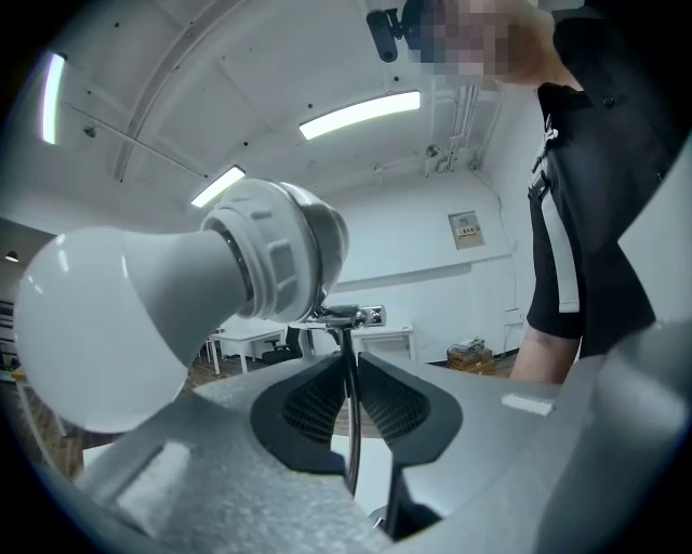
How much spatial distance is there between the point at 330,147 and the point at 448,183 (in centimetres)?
188.2

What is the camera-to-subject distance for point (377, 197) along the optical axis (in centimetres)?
246.7

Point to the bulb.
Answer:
(103, 325)

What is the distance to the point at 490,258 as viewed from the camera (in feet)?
6.167

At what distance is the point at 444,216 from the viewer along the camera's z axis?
6.961 ft

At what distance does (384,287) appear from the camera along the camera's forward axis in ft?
7.719

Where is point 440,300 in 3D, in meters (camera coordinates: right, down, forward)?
(1.313, 0.370, 2.096)

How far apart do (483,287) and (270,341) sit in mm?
3314

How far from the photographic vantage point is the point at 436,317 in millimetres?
2100

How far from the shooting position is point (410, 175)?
233.2cm

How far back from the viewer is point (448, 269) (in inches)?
82.08

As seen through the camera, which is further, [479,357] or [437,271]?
[437,271]

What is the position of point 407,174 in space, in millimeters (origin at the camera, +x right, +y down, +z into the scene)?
(980, -1642, 2347)

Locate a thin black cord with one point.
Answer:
(351, 434)

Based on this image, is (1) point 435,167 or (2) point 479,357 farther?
(1) point 435,167

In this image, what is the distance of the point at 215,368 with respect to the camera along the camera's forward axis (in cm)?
216.3

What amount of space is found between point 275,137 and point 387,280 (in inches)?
101.33

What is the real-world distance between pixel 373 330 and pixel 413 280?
918mm
